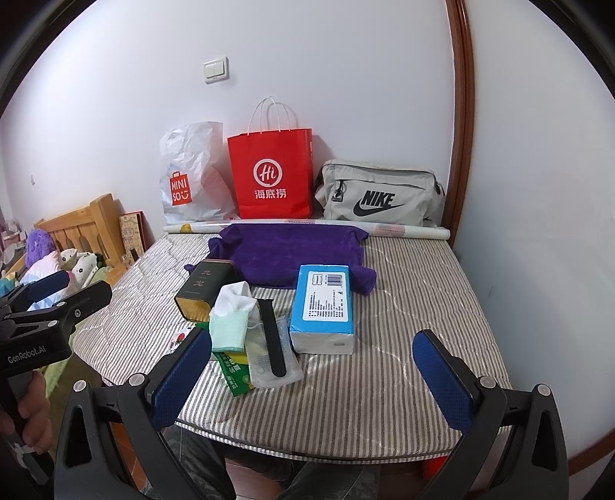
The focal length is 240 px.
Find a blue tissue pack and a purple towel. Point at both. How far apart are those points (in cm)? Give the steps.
Blue tissue pack: at (321, 316), depth ≈ 33.6 cm
Purple towel: at (268, 254), depth ≈ 57.4 cm
Difference in the image plane ≈ 15.6 cm
Depth difference = 57.4 − 33.6 = 23.8 cm
Distance = √(difference in the image plane² + depth difference²) = √(15.6² + 23.8²) = 28.5 cm
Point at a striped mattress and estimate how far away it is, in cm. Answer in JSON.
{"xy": [366, 407], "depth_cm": 27.4}
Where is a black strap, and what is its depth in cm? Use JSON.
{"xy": [265, 304], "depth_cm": 37.0}
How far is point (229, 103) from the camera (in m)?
0.623
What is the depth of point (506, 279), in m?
0.461
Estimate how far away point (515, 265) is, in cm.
42.6
